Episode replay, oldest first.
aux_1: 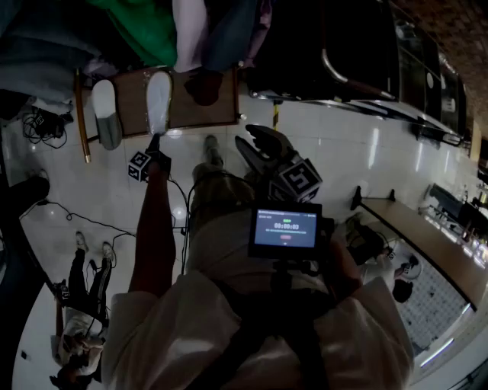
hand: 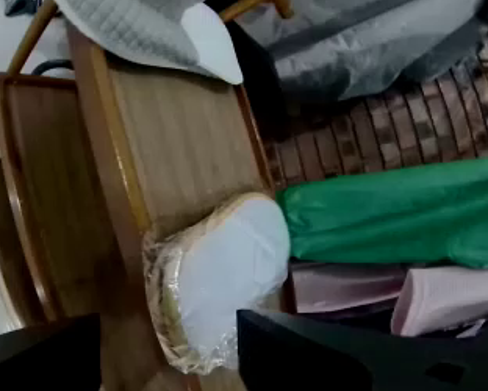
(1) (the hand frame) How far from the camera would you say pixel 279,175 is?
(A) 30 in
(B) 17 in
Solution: (A) 30 in
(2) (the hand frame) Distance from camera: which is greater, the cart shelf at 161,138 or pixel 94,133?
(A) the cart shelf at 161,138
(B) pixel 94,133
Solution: (A) the cart shelf at 161,138
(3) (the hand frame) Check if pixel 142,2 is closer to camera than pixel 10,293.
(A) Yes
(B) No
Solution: (A) Yes
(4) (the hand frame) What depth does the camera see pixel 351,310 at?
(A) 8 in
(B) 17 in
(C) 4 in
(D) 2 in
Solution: (B) 17 in
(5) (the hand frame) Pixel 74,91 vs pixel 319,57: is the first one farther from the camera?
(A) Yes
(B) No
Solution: (B) No
